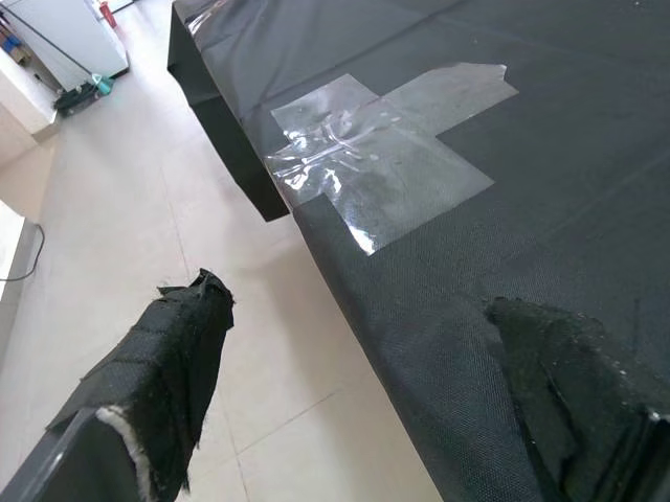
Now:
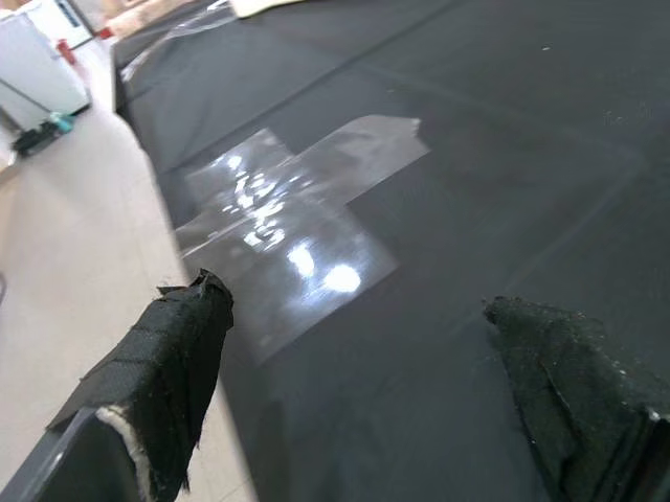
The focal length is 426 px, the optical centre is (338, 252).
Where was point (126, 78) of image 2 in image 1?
[194, 31]
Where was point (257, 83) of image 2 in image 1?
[333, 34]
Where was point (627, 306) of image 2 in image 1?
out of view
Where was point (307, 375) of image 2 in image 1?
[413, 265]
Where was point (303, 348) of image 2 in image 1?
[406, 245]
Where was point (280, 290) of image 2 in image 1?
[379, 202]
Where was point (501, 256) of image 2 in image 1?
[595, 175]
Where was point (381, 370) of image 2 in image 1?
[484, 261]
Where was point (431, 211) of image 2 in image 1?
[523, 140]
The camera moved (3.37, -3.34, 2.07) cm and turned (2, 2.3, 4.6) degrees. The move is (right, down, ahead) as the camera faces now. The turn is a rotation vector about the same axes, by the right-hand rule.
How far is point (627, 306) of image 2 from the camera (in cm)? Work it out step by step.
Match in image 1: out of view, so can't triangulate
Depth by eye: about 12.3 cm
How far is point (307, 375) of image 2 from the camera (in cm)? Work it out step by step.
Match in image 1: (413, 265)
Lens distortion: small
With the camera's turn undone = (413, 265) rotated by (-2, -2.3, -4.6) degrees = (397, 274)
Parallax in y = 274 - 375 = -101 px
Pixels from centre = 274 - 252 = 22 px
Depth = (focal length * move down - pixels from centre * move ahead) / parallax = (426 * (-3.34) - 22 * 2.07) / (-101) = (-1422.84 - 45.54) / (-101) = -1468.38 / (-101) = 14.5 cm
